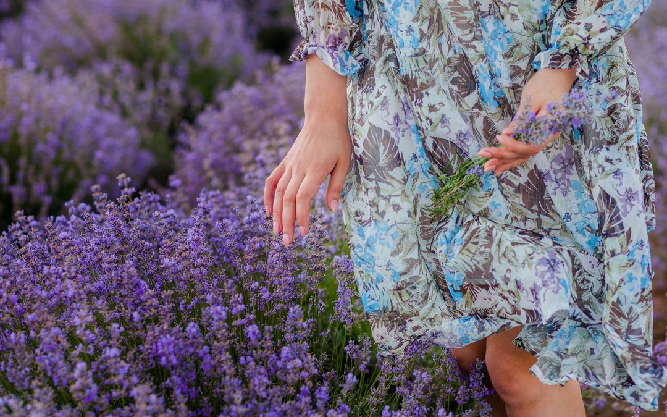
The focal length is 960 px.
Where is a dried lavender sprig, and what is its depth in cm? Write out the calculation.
Location: (523, 133)
Edges: (425, 209), (587, 95)
Size in the image = sqrt((587 - 425)**2 + (209 - 95)**2) = 198 px
True size ~ 21.3 cm
Depth = focal length * true size / size in the image = 960 * 21.3 / 198 = 103.3 cm
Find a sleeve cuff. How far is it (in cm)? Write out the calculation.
Location: (331, 53)
Edges: (297, 46), (365, 60)
Size in the image = sqrt((365 - 297)**2 + (60 - 46)**2) = 69 px
True size ~ 8.8 cm
Depth = focal length * true size / size in the image = 960 * 8.8 / 69 = 122.4 cm
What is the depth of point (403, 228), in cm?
115.8
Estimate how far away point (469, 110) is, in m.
1.14
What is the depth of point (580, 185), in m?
1.11
